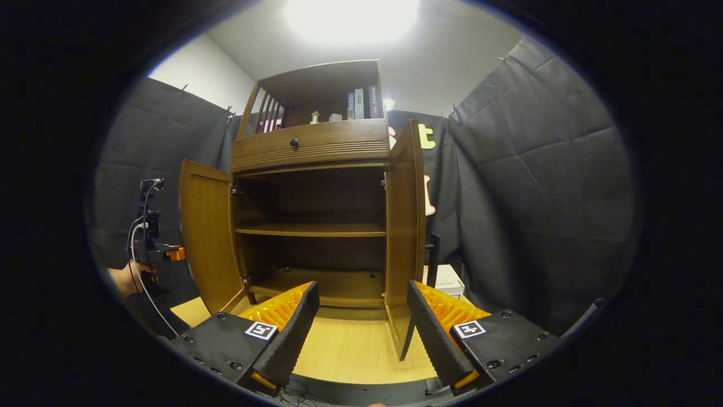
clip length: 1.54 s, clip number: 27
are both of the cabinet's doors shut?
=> no, they're open
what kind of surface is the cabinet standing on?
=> it's on a light, wood-coloured surface.
Of the two, the spot at (218, 133) and the point located at (446, 280), which is closest to the camera?
=> point located at (446, 280)
how far the dark knob located at (294, 142) from the point located at (316, 152)
(in centimeters) Just the number.
=> 8.0
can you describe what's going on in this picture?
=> a brown wooden cabinet stands with its two doors open, showing empty shelves inside, and a few books sit in the open section up top. two black and orange gripper fingers reach in from the bottom, and a hand holding another device shows at the left. dark cloth hangs around the area and a bright light shines overhead.
What is the depth value of the point located at (316, 152) in centimeters? Just the number.
=> 49.3
Estimate, in the real 3D scene, the distance from the bare shelf located at (313, 229) to the point located at (446, 280). (in centimeters) Just the number.
=> 55.8
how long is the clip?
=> 1.54 s
